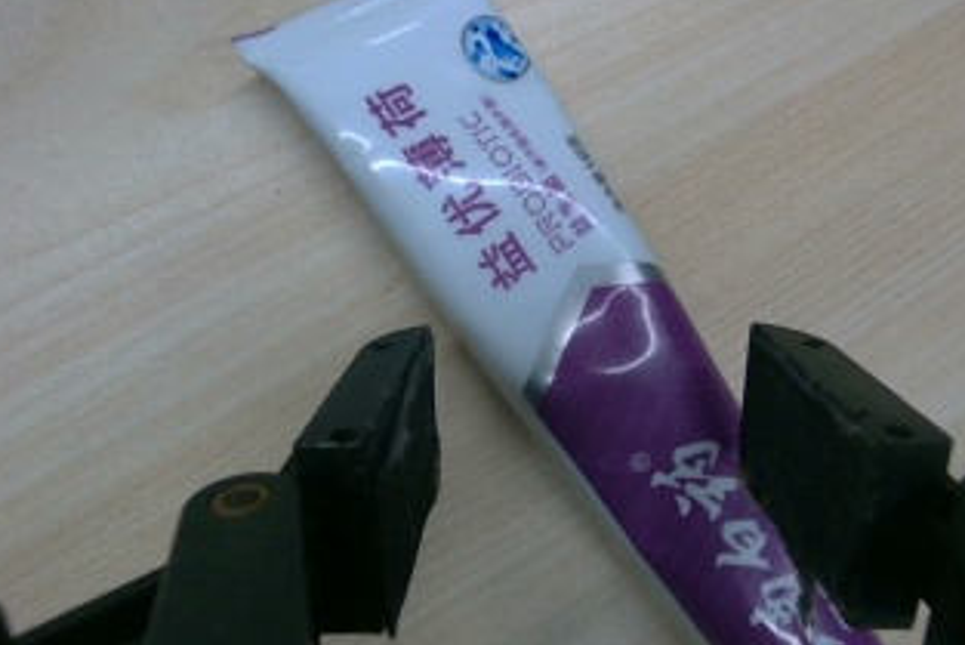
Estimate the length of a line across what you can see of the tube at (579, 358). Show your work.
True size ≈ 3.3 cm
Endpoints: (520, 405), (671, 288)
Size in the image = √((671 - 520)² + (405 - 288)²) = 191 px
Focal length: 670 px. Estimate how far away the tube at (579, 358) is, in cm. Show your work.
Distance from the camera = focal length · true size / size in the image = 670 · 3.3 / 191 = 11.6 cm
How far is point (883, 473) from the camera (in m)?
0.069
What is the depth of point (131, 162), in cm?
11.4
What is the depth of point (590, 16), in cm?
13.0
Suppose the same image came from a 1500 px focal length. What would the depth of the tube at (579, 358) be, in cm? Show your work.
Distance from the camera = focal length · true size / size in the image = 1500 · 3.3 / 191 = 25.9 cm
